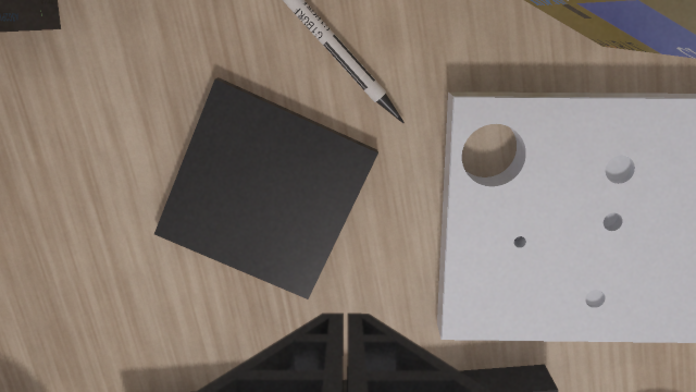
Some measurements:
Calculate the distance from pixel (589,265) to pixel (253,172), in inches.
6.8 inches
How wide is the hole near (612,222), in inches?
0.4 inches
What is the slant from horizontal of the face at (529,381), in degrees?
90 degrees
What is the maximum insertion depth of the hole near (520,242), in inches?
0.4 inches
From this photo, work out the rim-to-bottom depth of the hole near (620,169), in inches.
0.2 inches
